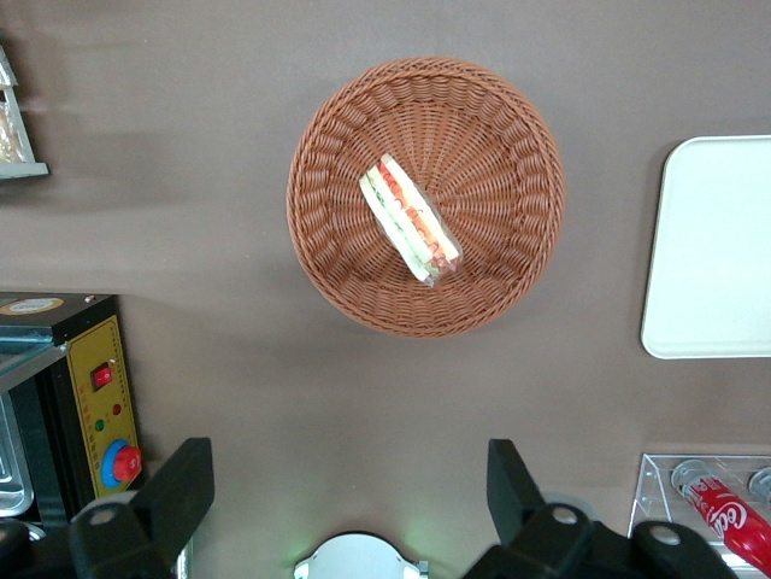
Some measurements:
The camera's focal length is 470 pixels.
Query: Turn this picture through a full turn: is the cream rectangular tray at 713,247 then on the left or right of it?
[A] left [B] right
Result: [B] right
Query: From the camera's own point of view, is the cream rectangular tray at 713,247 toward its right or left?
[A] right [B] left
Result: [A] right
